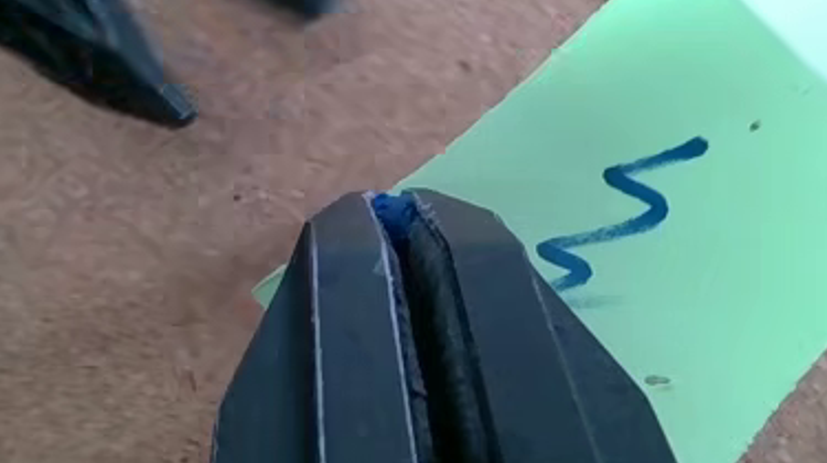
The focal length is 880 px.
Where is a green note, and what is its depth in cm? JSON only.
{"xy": [684, 179], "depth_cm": 11.9}
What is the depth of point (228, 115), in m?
0.223
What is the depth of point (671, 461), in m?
0.062
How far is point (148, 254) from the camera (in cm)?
19.5
